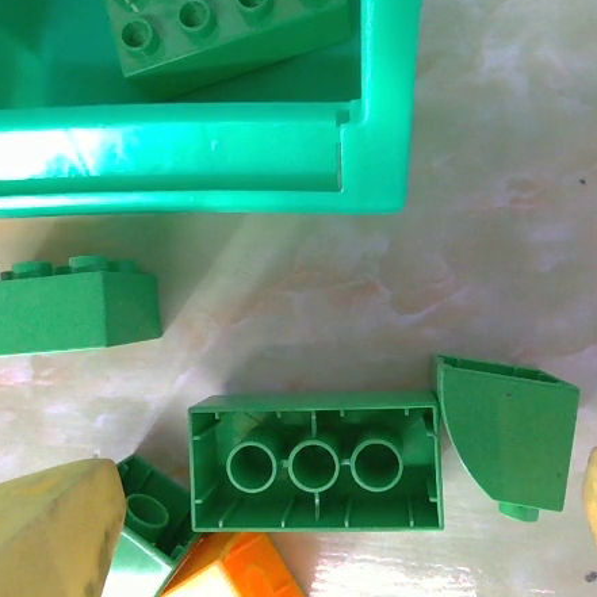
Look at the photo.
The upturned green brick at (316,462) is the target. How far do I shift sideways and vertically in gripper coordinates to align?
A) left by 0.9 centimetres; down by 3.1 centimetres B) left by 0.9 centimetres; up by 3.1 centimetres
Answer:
A) left by 0.9 centimetres; down by 3.1 centimetres
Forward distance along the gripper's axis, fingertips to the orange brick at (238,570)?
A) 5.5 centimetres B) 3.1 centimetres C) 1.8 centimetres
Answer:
C) 1.8 centimetres
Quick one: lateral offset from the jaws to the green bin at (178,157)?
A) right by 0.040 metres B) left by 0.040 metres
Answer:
B) left by 0.040 metres
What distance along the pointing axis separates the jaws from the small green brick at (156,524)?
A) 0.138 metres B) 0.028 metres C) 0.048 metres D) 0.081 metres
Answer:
B) 0.028 metres
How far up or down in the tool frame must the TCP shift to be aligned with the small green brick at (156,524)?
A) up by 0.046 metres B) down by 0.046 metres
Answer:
B) down by 0.046 metres
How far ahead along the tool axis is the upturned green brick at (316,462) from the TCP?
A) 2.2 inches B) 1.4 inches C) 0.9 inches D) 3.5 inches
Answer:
B) 1.4 inches
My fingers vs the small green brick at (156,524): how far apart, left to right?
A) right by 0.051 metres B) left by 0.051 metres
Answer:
B) left by 0.051 metres
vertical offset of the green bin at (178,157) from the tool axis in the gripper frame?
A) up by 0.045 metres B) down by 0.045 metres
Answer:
A) up by 0.045 metres
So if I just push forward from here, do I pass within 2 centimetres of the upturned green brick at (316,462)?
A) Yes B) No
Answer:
B) No
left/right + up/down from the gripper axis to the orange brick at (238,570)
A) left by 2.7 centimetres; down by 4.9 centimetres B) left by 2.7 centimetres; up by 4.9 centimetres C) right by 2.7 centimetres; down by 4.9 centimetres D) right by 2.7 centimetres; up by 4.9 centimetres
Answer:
A) left by 2.7 centimetres; down by 4.9 centimetres
